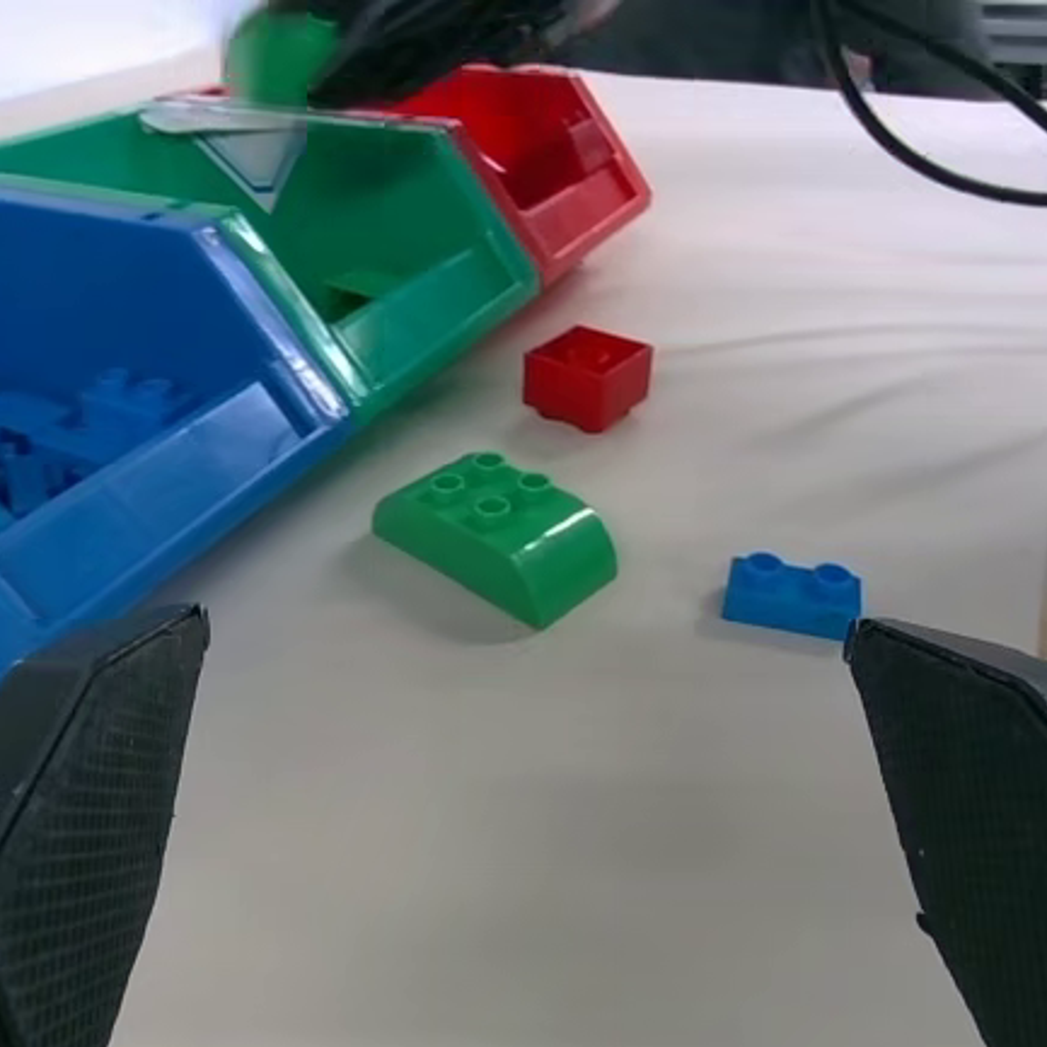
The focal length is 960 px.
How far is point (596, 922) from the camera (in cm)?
17.1
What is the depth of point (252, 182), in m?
0.372
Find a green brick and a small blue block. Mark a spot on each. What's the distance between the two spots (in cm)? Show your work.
Green brick: at (487, 521), depth ≈ 24.0 cm
Small blue block: at (813, 603), depth ≈ 22.8 cm
Gap across the image ≈ 8.1 cm
Depth gap = 24.0 − 22.8 = 1.2 cm
Straight-line distance = √(gap across the image² + depth gap²) = √(8.1² + 1.2²) = 8.2 cm
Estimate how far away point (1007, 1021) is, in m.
0.073
